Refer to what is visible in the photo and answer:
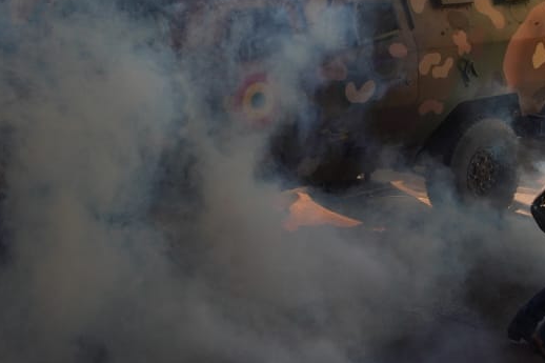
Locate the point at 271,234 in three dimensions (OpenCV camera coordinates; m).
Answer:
(0.01, 0.37, 6.59)

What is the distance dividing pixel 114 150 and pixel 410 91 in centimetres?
255

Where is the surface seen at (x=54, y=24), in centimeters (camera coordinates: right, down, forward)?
(-145, -106, 638)

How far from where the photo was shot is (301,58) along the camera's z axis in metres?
6.69

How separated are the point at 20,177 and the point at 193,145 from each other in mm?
1136

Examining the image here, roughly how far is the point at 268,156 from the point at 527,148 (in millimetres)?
4687

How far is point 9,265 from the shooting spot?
5735 mm

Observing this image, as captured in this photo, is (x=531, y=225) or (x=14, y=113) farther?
(x=531, y=225)

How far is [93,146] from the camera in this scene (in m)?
5.81

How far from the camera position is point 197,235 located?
643cm

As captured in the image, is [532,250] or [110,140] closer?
[110,140]

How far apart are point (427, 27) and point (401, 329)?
2943 mm

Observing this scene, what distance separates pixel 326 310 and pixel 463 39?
3.05 m

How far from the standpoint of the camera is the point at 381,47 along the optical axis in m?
7.13

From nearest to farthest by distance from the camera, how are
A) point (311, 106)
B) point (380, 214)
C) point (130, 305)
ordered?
point (130, 305), point (311, 106), point (380, 214)

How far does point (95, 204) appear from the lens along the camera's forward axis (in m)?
5.81

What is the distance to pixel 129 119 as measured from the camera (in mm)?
5976

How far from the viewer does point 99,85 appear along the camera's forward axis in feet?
19.5

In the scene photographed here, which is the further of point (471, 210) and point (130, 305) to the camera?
point (471, 210)

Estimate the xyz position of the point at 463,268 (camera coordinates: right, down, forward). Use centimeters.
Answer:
(141, 65, 663)

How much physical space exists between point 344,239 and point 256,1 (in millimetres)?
1991

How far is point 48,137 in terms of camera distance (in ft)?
18.7

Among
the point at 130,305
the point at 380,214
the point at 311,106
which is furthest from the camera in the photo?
the point at 380,214
